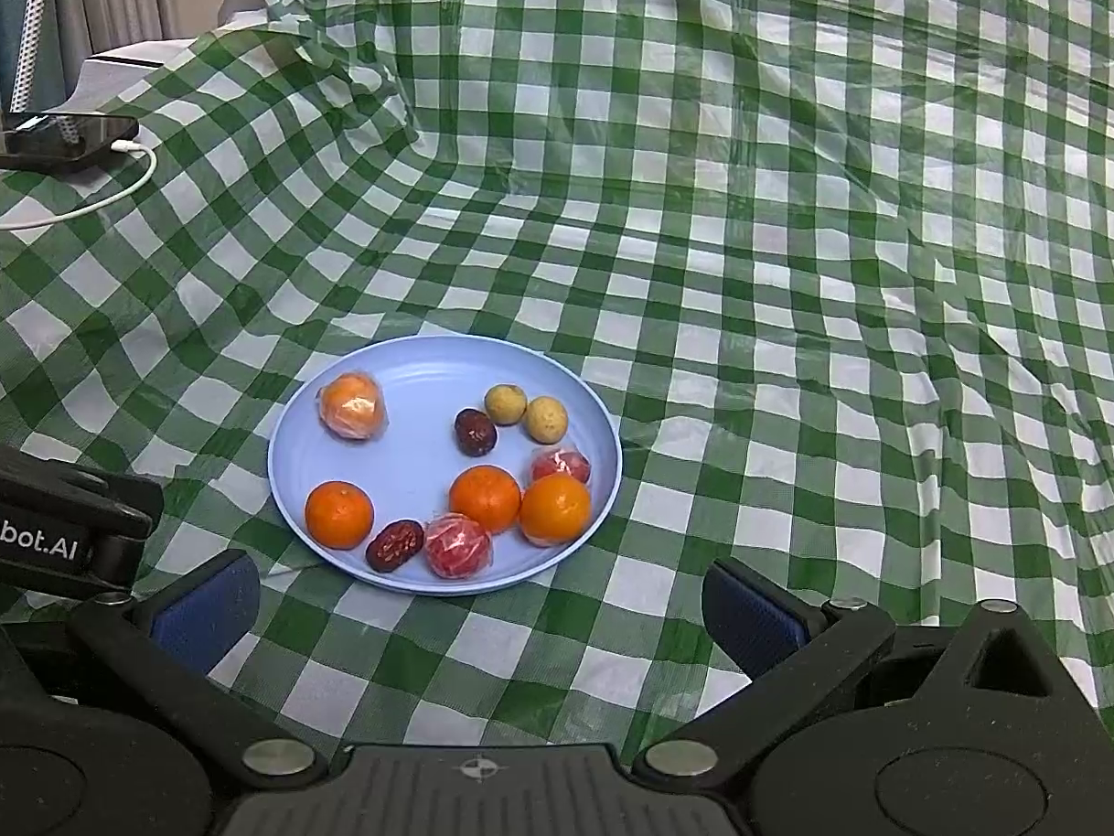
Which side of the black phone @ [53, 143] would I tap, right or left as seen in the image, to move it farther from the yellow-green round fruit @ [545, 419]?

right

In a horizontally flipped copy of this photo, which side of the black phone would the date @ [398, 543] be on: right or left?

left

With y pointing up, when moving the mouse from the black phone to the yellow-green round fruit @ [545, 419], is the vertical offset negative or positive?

negative

